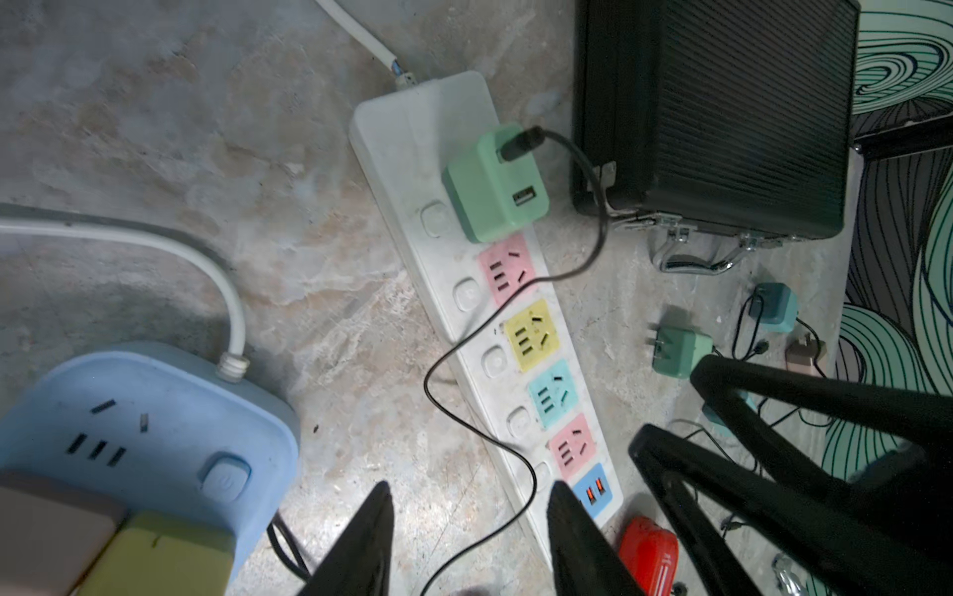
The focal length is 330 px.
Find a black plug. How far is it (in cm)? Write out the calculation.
Position in the image: (531, 137)
Edges: (500, 157), (542, 131)
Size in pixels = sqrt((542 - 500)^2 + (157 - 131)^2) = 49 px
Actual size ≈ 1.9 cm
Depth = focal length * actual size / size in pixels = 330 * 1.9 / 49 = 12.8 cm
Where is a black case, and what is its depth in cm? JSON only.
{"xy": [716, 85], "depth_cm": 22.3}
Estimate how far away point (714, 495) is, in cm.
9.8
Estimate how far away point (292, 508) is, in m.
0.183
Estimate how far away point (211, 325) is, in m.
0.164
